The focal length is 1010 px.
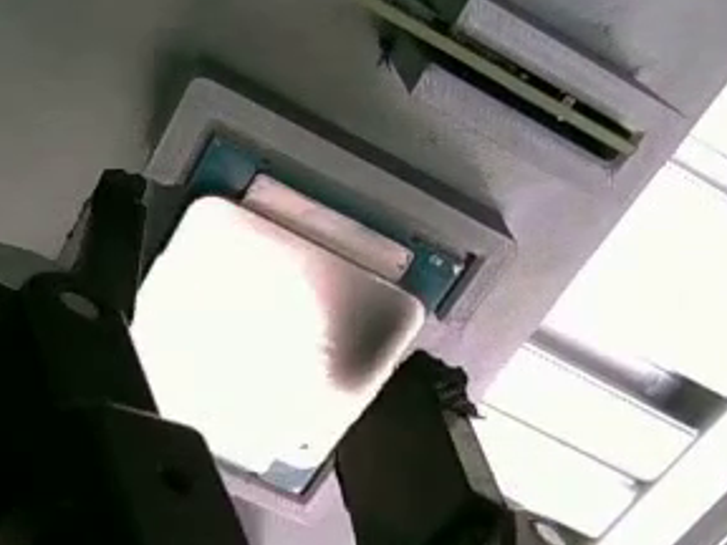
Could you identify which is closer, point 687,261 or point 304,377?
point 304,377

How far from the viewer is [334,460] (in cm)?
16.1

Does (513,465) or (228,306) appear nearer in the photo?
(228,306)

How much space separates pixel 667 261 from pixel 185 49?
93 millimetres

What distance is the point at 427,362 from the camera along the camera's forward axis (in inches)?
6.03

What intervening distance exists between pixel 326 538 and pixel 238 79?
3.75 inches

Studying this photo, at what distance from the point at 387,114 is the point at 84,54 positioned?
0.159 feet

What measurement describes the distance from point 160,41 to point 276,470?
75 mm

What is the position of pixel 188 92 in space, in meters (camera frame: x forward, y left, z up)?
(0.148, 0.026, 0.026)

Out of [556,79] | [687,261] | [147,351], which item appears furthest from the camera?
[687,261]

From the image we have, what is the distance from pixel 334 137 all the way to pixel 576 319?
0.207 ft

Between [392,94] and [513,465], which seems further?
[513,465]

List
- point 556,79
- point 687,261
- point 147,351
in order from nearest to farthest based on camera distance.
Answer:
1. point 556,79
2. point 147,351
3. point 687,261

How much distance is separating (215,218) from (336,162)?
0.066 ft

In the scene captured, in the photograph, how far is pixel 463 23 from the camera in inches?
5.38

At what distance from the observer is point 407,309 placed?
0.536ft

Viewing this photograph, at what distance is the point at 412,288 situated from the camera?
0.17 m

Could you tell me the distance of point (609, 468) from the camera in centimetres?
21.1

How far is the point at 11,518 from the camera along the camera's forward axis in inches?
3.47

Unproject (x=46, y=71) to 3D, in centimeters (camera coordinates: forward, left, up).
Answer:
(15.6, 5.0, 3.2)

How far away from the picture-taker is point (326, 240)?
0.16m

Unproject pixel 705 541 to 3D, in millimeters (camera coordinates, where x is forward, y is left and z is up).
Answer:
(221, -72, -57)

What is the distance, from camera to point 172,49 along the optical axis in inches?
6.19
